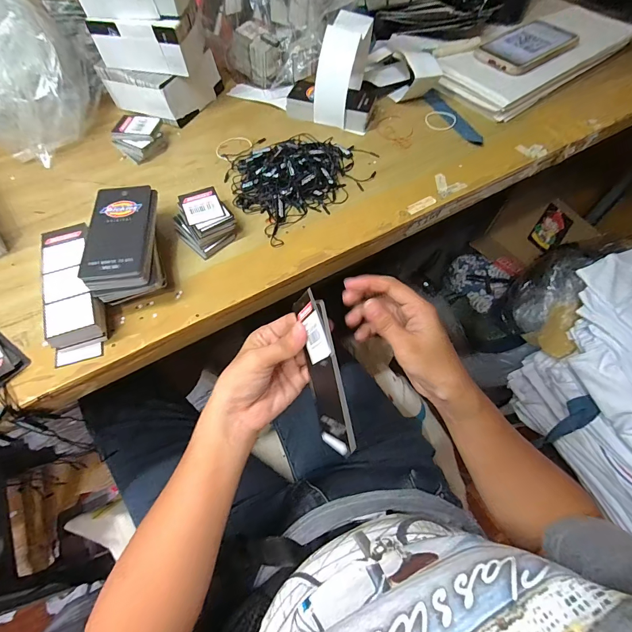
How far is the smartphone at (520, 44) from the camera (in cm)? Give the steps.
Opposite edges: (474, 55), (578, 38)
Physical size across the view ≈ 15.2 cm
Apparent size = √((578 - 474)² + (55 - 38)²) = 105 px
Focal length ≈ 350 px
Depth = focal length × physical size / apparent size = 350 × 15.2 / 105 = 50.7 cm
